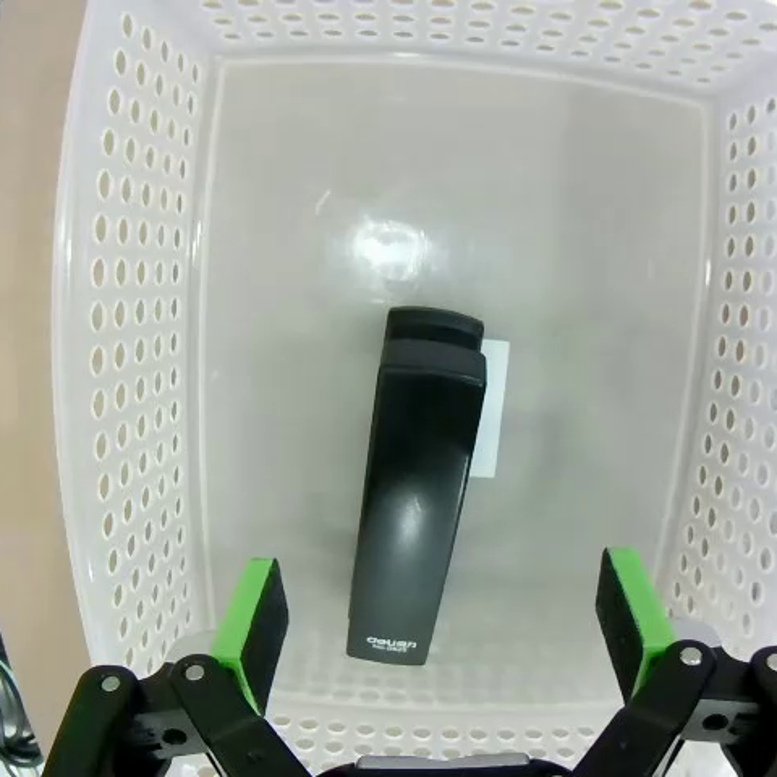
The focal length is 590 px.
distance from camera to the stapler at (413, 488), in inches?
about 6.5 inches
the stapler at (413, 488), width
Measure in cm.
about 2.8 centimetres
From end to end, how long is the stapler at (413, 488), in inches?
about 4.7 inches
